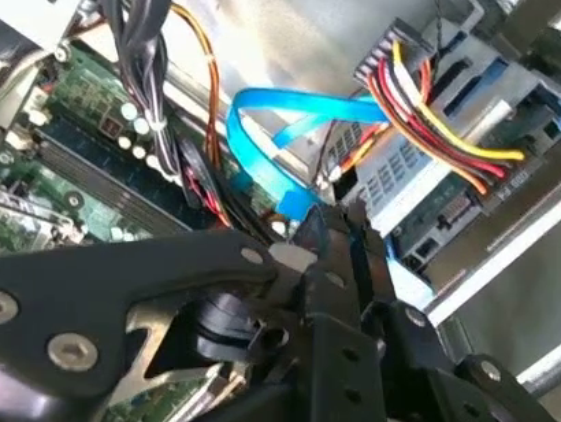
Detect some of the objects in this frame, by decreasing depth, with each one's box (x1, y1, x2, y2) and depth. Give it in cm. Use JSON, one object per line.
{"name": "green circuit board", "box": [45, 45, 275, 214], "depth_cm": 29.2}
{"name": "black cable bundle", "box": [179, 137, 282, 245], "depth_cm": 26.4}

